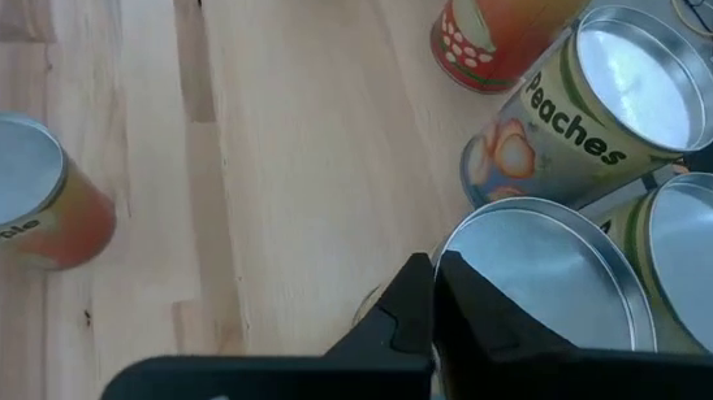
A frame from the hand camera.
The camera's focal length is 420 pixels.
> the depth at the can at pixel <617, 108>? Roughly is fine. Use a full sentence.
Along the camera's viewing axis, the can at pixel <617, 108> is 15 centimeters out.
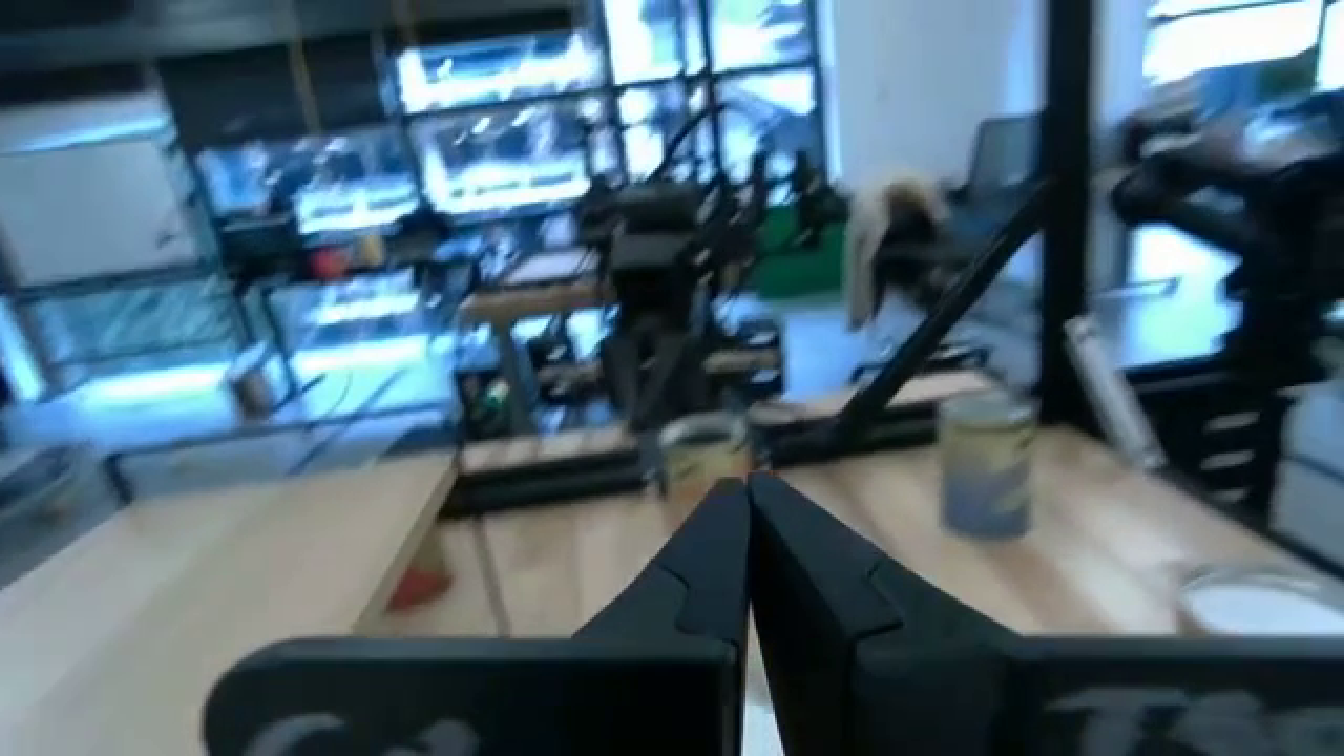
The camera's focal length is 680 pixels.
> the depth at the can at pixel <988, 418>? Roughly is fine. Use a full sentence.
Along the camera's viewing axis, the can at pixel <988, 418> is 48 centimeters out.
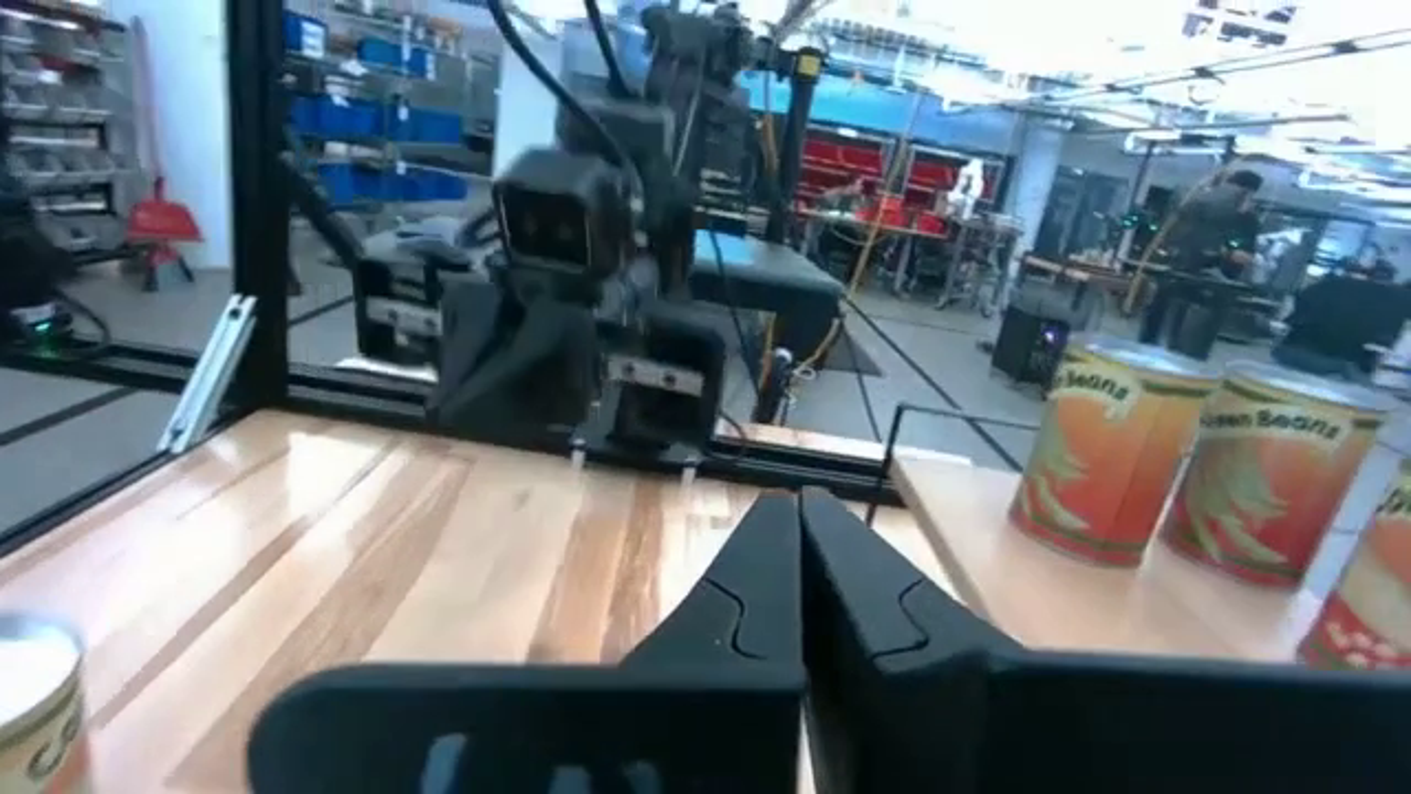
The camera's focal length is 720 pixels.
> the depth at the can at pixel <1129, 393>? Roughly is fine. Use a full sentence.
Along the camera's viewing axis, the can at pixel <1129, 393> is 33 centimeters out.
